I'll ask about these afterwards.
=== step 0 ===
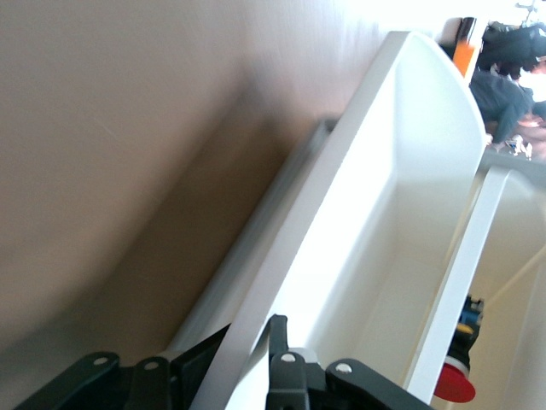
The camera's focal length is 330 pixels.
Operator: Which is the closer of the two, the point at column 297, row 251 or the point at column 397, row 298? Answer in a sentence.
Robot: The point at column 297, row 251 and the point at column 397, row 298 differ in depth, and the closer of them is the point at column 297, row 251.
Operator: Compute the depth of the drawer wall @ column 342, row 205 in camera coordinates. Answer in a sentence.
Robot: Along the camera's viewing axis, the drawer wall @ column 342, row 205 is 9.4 inches out.
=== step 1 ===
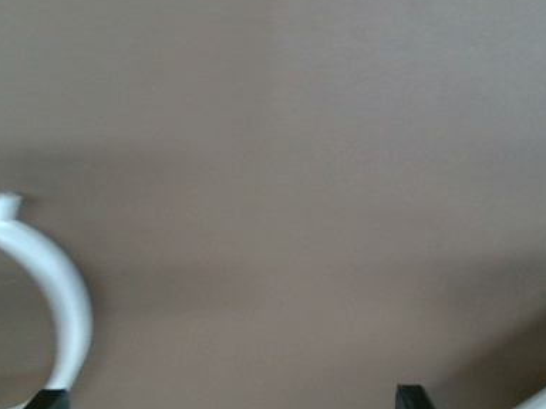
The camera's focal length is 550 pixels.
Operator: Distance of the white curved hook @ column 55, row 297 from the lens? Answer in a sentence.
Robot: Along the camera's viewing axis, the white curved hook @ column 55, row 297 is 15.1 inches out.
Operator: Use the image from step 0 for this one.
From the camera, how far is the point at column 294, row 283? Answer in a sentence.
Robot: Measured from the camera, the point at column 294, row 283 is 8.3 inches away.
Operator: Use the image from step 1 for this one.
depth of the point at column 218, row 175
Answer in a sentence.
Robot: The scene depth at the point at column 218, row 175 is 15.0 inches.
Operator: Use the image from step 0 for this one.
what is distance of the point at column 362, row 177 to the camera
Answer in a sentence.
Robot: The camera is separated from the point at column 362, row 177 by 9.9 inches.
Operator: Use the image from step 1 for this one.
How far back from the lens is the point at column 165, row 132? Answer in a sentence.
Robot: From the look of it, the point at column 165, row 132 is 14.6 inches from the camera.
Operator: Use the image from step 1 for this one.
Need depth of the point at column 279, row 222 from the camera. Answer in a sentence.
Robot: The point at column 279, row 222 appears at a camera distance of 15.5 inches.
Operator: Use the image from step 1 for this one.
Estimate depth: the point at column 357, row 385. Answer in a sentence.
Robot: Relative to the camera, the point at column 357, row 385 sits at a depth of 16.9 inches.
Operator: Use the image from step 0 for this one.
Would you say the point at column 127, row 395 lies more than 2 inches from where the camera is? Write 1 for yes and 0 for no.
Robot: 1
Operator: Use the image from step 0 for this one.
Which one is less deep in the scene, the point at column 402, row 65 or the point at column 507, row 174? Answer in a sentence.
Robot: Between the point at column 402, row 65 and the point at column 507, row 174, the one more in the foreground is the point at column 402, row 65.
